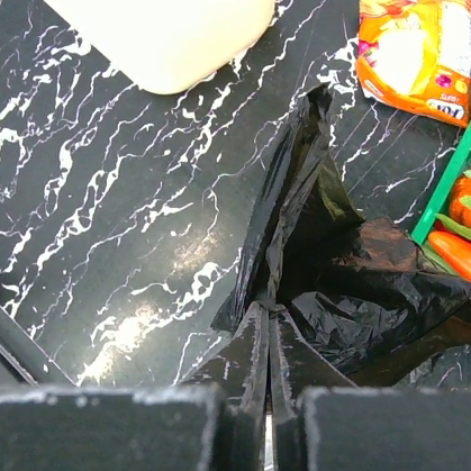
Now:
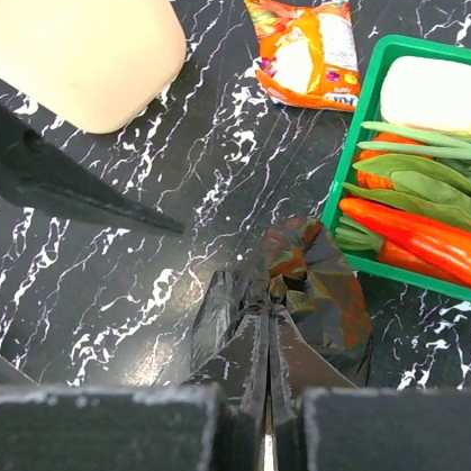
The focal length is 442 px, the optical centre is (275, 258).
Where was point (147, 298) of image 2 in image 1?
[185, 291]
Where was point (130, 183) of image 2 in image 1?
[184, 158]
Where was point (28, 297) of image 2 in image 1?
[53, 263]
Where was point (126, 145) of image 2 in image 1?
[186, 112]
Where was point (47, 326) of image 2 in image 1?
[70, 299]
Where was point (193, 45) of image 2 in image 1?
[281, 8]
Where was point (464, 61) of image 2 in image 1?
out of view
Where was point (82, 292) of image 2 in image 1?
[113, 270]
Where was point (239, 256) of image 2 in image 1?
hidden
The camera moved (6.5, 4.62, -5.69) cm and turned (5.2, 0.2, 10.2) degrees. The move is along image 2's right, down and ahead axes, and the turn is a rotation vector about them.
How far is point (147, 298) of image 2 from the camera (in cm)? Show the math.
Match in image 1: (185, 291)
Lens distortion: small
Without the rotation = (185, 291) rotated by (-5.2, -0.2, -10.2) degrees = (193, 347)
Disparity in y = 347 - 298 = 49 px
Pixels from centre = 347 - 258 = 89 px
Depth = (focal length · move down - pixels from centre · move ahead) / disparity = (442 · 4.62 - 89 · (-5.69)) / 49 = (2042.04 - (-506.41)) / 49 = 2548.45 / 49 = 52.0 cm
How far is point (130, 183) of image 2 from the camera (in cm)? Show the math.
Match in image 1: (184, 158)
Lens distortion: small
Without the rotation = (184, 158) rotated by (-5.2, -0.2, -10.2) degrees = (171, 217)
Disparity in x = 171 - 130 = 41 px
Pixels from centre = 171 - 275 = -104 px
Depth = (focal length · move right - pixels from centre · move ahead) / disparity = (442 · 6.5 - (-104) · (-5.69)) / 41 = (2873 - 591.76) / 41 = 2281.24 / 41 = 55.6 cm
